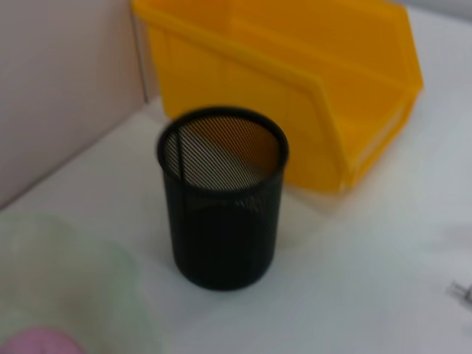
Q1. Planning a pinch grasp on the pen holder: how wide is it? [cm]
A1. 7.2 cm

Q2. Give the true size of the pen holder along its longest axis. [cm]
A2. 12.8 cm

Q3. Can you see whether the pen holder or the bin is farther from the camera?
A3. the bin

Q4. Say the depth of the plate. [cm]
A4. 29.5 cm

